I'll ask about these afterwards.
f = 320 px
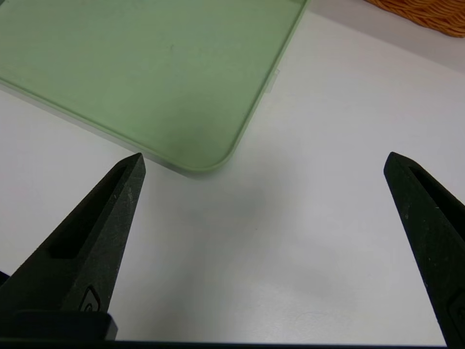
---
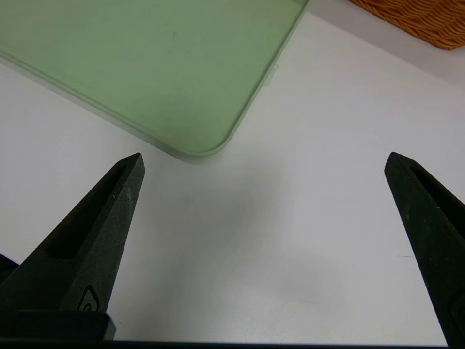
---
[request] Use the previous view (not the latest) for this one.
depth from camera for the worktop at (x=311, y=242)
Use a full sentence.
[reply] The camera's distance to the worktop at (x=311, y=242) comes out to 27.5 centimetres.
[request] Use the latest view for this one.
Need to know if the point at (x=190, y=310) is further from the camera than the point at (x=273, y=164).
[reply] No
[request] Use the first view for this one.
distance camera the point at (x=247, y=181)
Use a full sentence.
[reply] The range from the camera to the point at (x=247, y=181) is 29.0 centimetres.
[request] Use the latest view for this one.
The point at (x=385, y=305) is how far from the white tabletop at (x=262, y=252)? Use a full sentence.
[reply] The segment joining the white tabletop at (x=262, y=252) and the point at (x=385, y=305) has a length of 11.7 centimetres.
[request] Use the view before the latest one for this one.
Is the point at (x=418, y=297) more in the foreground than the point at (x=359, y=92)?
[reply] Yes
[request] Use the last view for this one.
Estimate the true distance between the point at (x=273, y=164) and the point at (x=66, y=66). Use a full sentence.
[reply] Between the point at (x=273, y=164) and the point at (x=66, y=66), the distance is 22.1 centimetres.
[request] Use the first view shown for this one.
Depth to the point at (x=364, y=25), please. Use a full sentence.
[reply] The camera sees the point at (x=364, y=25) at a depth of 34.4 centimetres.
